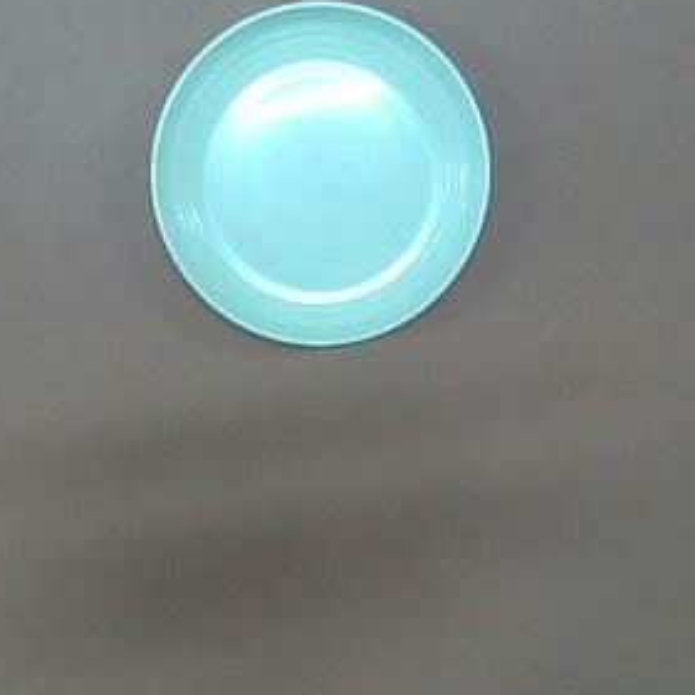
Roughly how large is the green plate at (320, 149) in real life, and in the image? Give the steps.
Real span ~ 19.9 cm
Opposite edges: (320, 1), (320, 345)
Apparent span = 345 - 1 = 344 px
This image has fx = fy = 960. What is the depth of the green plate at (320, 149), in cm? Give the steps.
Depth = focal length * real span / apparent span = 960 * 19.9 / 344 = 55.5 cm
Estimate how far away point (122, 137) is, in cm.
57.8
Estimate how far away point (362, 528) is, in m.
0.627
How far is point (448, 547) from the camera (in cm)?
63.0
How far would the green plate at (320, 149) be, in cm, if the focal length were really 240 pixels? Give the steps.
Depth = focal length * real span / apparent span = 240 * 19.9 / 344 = 13.9 cm
